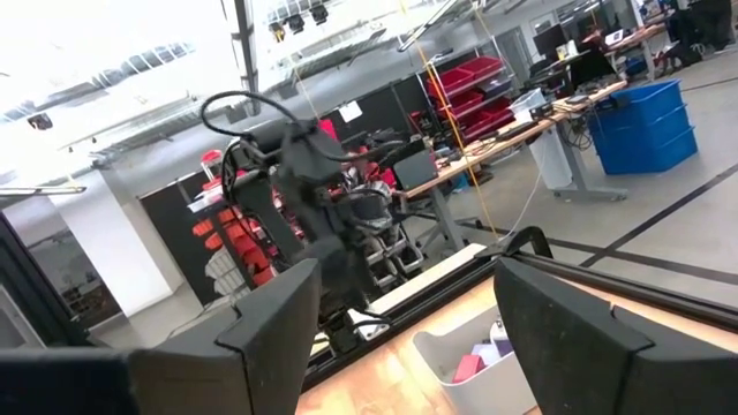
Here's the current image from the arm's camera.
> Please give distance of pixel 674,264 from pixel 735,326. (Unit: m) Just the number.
1.79
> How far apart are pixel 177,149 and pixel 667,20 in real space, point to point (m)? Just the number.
6.87
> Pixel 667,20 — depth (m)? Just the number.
5.04
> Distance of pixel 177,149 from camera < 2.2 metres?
No.
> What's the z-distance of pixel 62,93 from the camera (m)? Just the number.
3.38
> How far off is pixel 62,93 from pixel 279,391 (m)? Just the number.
4.48
